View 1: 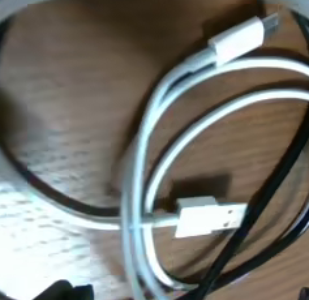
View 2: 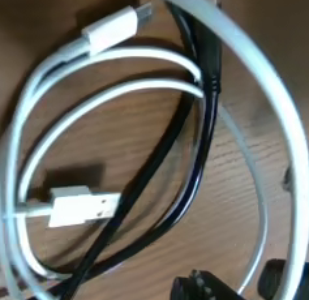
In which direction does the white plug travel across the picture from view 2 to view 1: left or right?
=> right
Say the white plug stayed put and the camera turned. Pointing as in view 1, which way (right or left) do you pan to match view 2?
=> right
